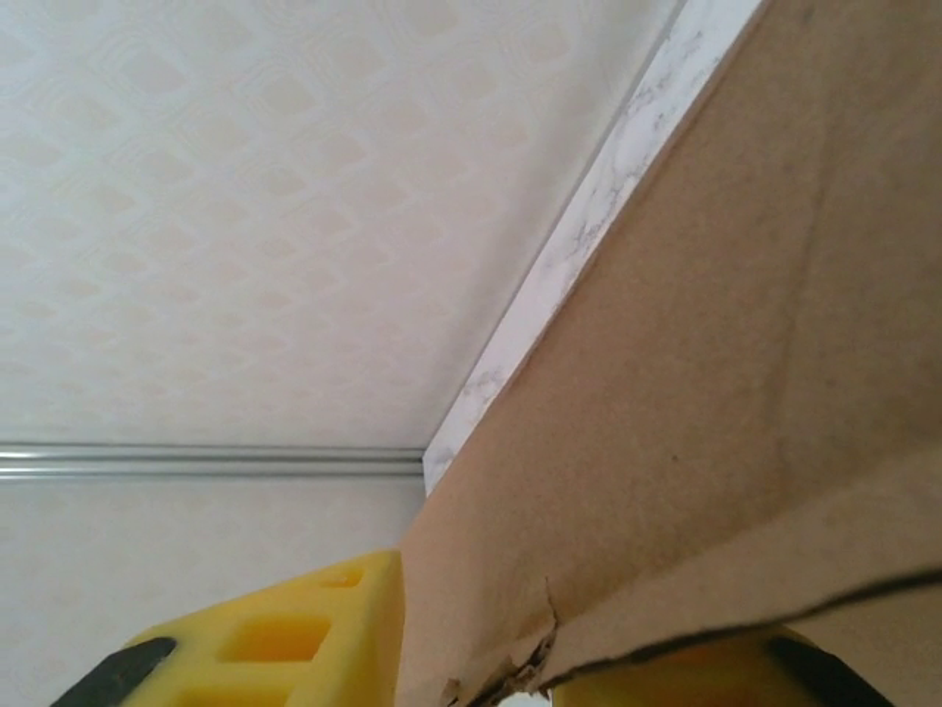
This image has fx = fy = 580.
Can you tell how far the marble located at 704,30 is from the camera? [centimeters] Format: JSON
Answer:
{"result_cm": 28.6}
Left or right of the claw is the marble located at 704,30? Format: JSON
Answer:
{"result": "right"}
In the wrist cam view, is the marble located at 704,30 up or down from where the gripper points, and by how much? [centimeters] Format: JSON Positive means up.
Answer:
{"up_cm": 10.1}
